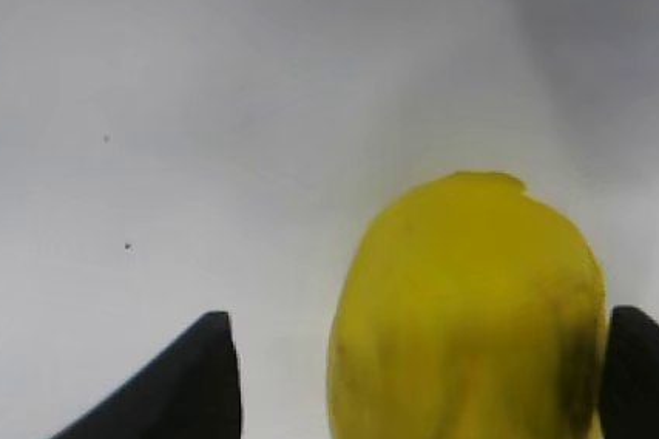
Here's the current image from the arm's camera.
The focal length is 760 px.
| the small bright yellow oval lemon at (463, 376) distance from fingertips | 0.4 inches |
